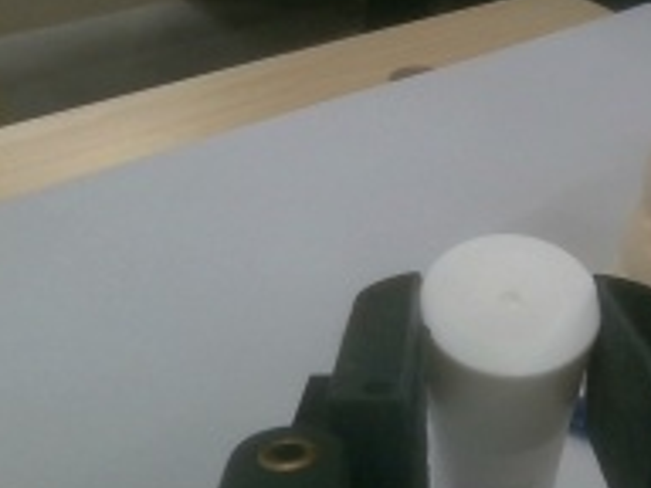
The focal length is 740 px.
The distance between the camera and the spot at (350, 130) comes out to 0.44 m.
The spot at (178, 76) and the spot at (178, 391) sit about 1.58 m from each other.
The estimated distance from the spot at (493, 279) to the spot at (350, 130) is 0.35 m.
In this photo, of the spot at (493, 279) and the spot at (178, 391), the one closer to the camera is the spot at (493, 279).
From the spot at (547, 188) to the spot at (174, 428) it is 0.24 m.
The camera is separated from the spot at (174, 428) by 0.27 m.
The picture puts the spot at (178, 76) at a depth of 1.78 m.
